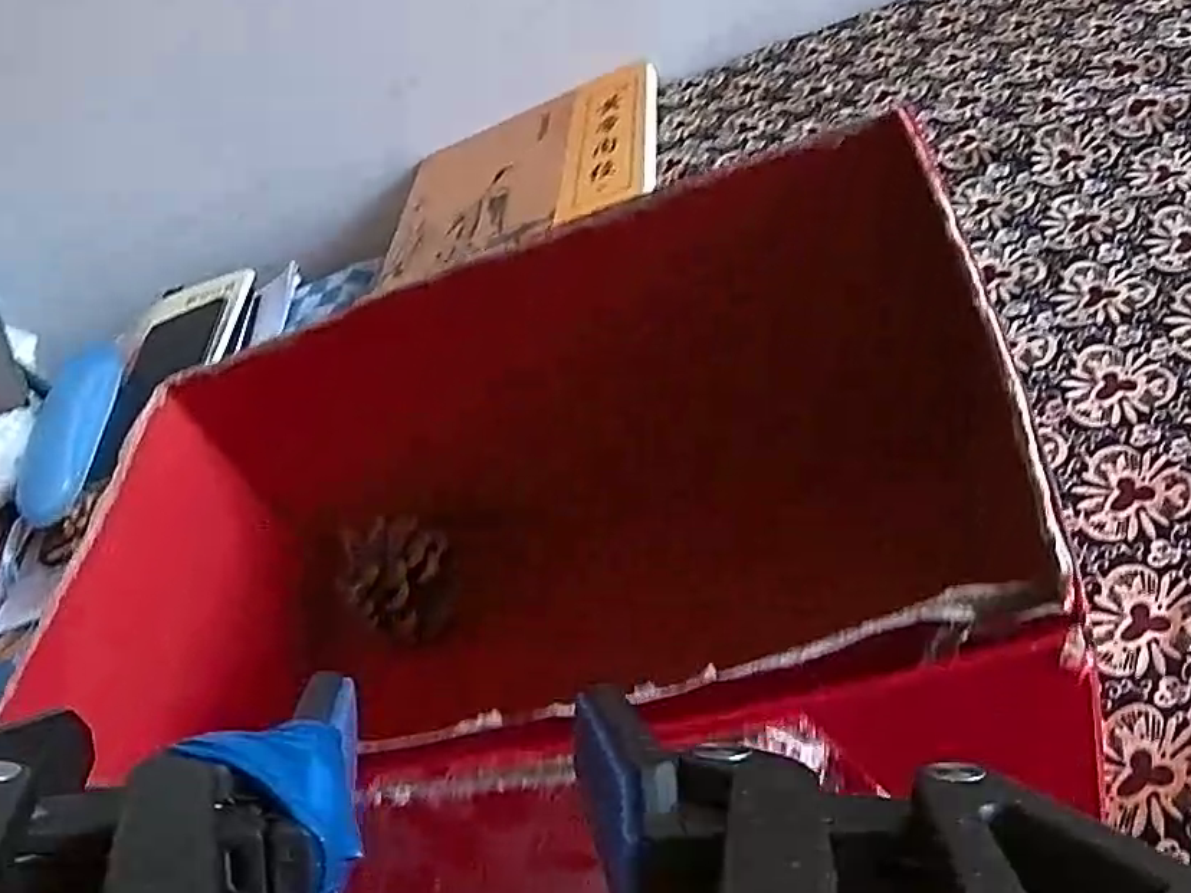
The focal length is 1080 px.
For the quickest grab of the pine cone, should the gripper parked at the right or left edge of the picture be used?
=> left
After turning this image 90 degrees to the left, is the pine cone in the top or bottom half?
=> bottom
